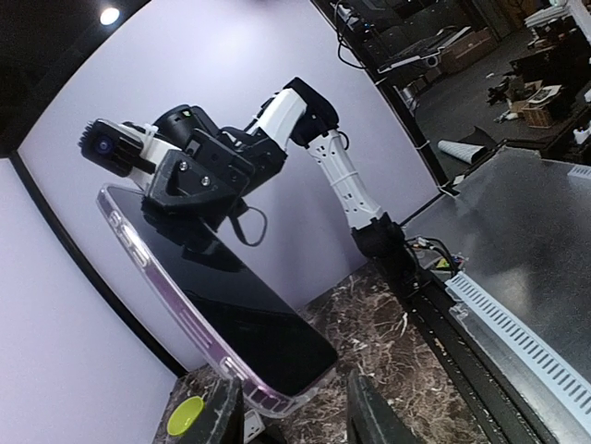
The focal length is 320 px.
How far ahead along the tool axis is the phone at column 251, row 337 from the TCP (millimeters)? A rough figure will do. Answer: 28
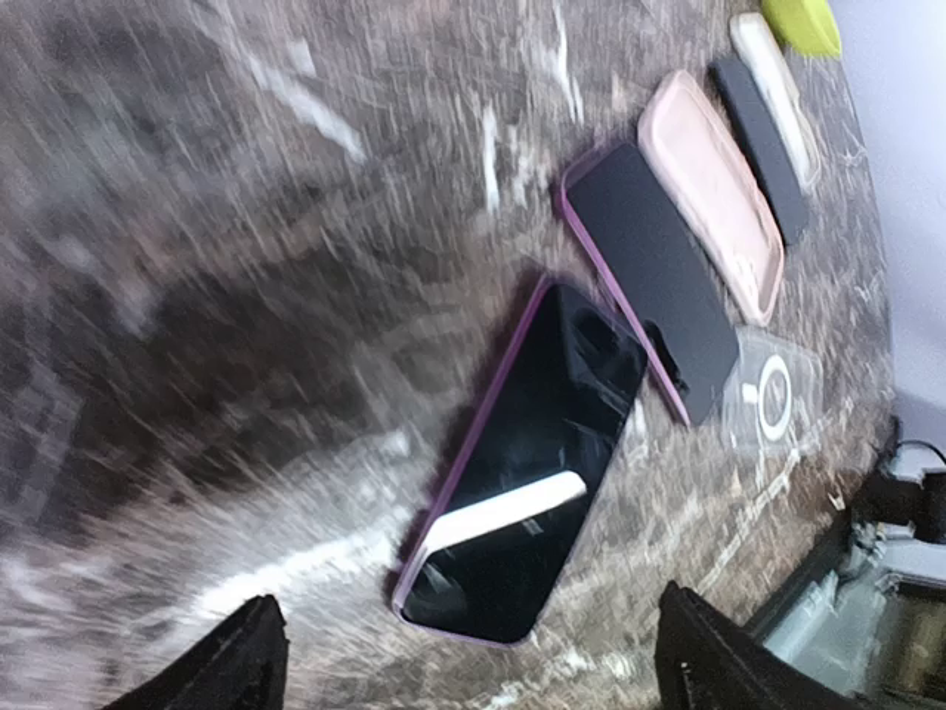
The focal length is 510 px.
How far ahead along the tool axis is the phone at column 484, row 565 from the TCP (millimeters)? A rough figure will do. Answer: 70
